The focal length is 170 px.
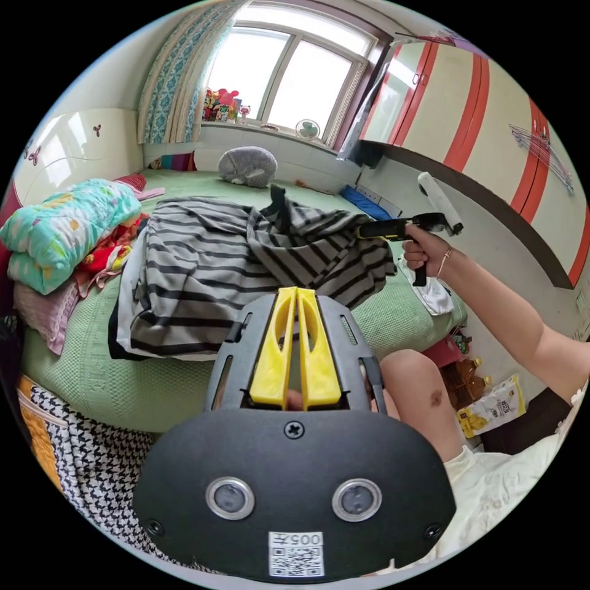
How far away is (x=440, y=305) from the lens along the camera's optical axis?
56.2 cm

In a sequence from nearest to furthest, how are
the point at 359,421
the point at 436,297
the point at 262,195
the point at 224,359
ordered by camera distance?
the point at 359,421, the point at 224,359, the point at 436,297, the point at 262,195

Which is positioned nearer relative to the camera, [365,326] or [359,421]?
[359,421]

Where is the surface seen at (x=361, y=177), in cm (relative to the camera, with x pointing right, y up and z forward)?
(69.5, 129.9, 151.1)

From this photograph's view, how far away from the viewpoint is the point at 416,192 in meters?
1.06

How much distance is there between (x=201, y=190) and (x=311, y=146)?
3.632ft

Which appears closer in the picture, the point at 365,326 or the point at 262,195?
the point at 365,326

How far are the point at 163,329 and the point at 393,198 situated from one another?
178.2cm

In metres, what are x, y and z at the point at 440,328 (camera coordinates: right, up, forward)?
(0.594, -0.124, 0.558)

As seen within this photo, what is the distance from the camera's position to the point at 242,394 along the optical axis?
0.199 feet

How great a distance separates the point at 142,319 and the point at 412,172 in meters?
1.81

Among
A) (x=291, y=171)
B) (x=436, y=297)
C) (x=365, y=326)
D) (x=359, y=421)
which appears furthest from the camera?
(x=291, y=171)

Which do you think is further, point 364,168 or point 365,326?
point 364,168

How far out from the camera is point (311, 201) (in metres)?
1.07

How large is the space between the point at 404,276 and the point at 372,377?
0.72m

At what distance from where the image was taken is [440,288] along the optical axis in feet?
2.12

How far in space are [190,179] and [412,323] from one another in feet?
4.63

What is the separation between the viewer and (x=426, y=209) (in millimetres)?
1028

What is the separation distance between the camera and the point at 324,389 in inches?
2.52

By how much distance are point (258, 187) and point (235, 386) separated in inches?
49.72

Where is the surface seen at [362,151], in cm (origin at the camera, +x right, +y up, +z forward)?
(56.5, 125.7, 109.4)

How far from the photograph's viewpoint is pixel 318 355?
7.7 centimetres

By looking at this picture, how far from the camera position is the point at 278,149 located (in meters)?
1.12
